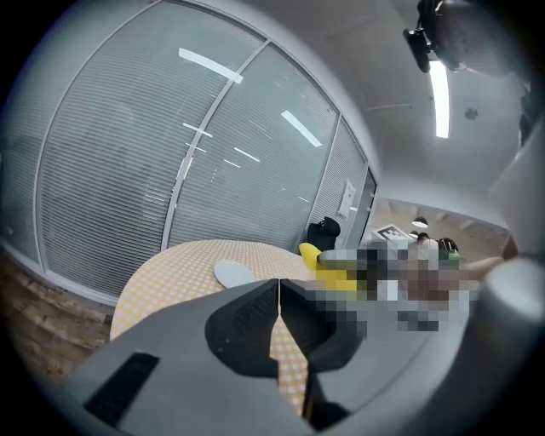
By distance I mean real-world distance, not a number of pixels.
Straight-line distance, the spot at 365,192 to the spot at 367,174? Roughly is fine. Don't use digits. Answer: Thirty-seven centimetres
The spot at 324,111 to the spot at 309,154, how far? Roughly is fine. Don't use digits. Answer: Fifty-seven centimetres
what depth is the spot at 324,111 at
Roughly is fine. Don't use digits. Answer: One hundred six centimetres
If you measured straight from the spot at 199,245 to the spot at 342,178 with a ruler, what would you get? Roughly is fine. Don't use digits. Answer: One hundred sixty-four centimetres
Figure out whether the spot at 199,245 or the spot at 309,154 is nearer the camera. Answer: The spot at 199,245
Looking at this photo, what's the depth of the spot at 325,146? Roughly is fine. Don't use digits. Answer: One hundred seventeen centimetres
